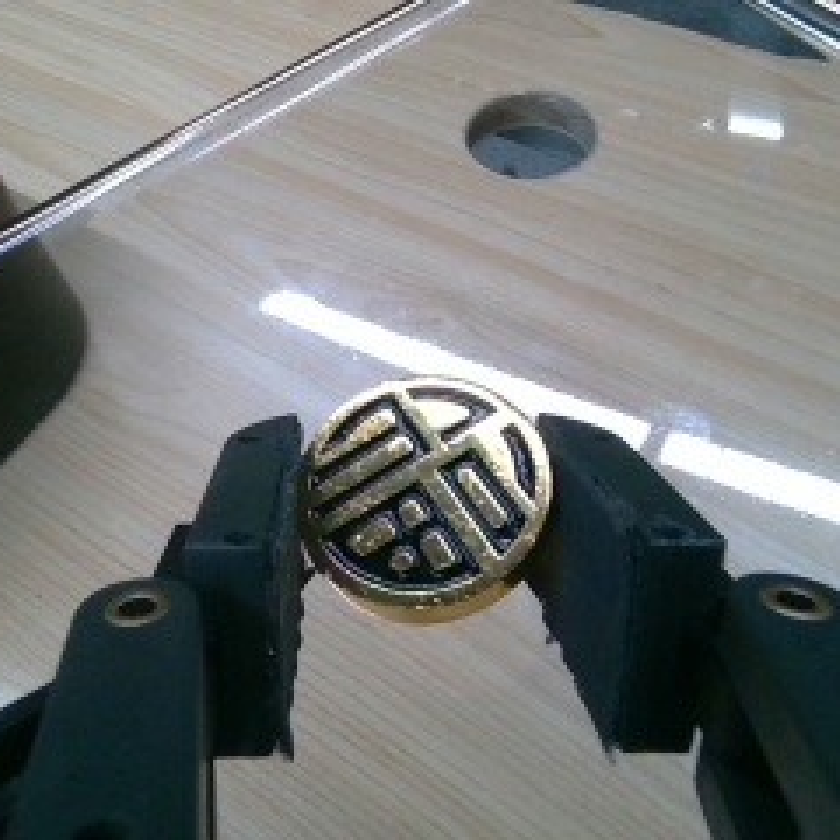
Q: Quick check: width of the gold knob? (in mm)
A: 30
